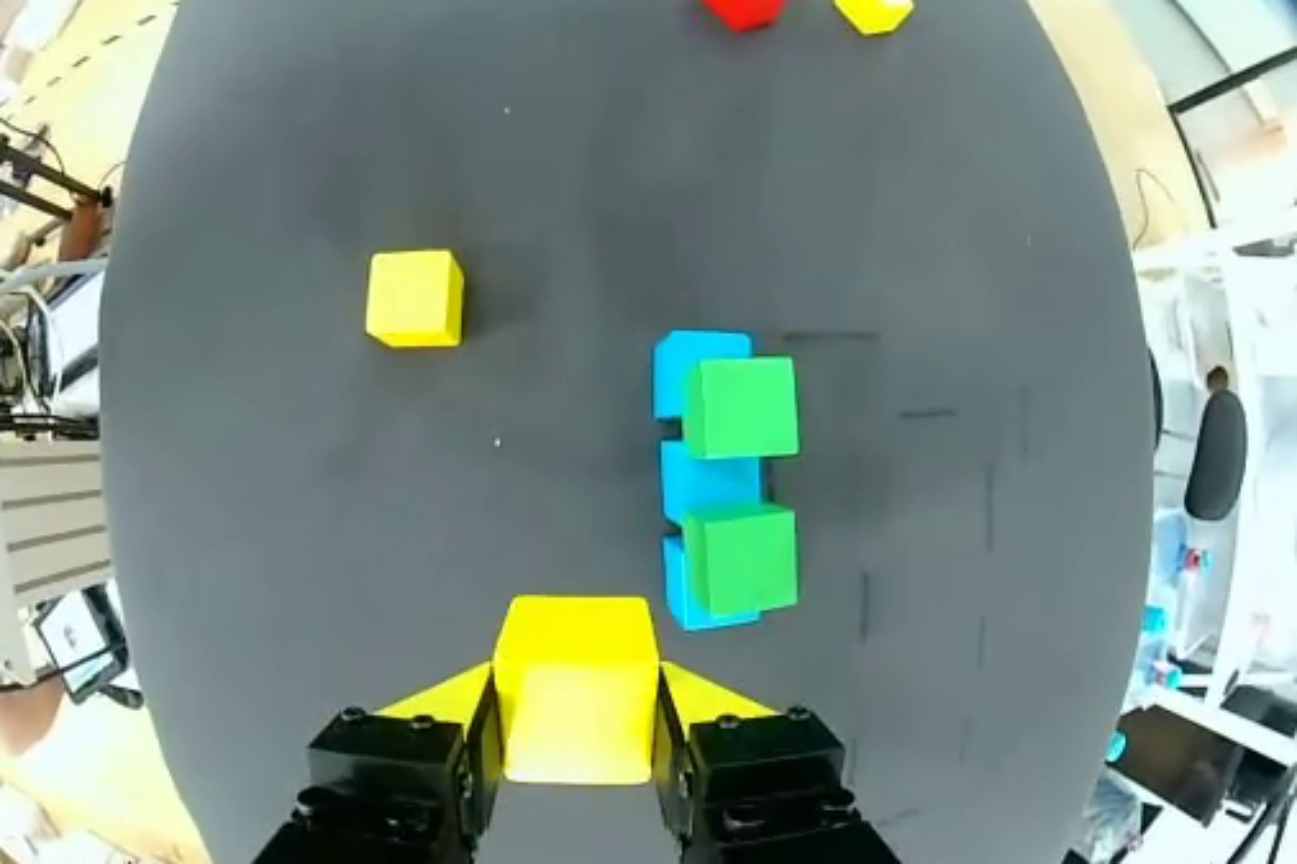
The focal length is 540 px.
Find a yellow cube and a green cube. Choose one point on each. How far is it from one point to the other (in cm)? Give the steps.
Yellow cube: at (416, 288), depth ≈ 17.7 cm
Green cube: at (742, 401), depth ≈ 15.7 cm
Gap across the image ≈ 11.5 cm
Depth gap = 17.7 - 15.7 = 2.0 cm
Total distance = √(gap across the image² + depth gap²) = √(11.5² + 2.0²) = 11.7 cm
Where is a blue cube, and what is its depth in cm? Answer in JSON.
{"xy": [677, 349], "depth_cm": 18.2}
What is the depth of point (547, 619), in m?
0.11
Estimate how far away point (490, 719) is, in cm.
8.7
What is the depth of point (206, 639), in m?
0.21
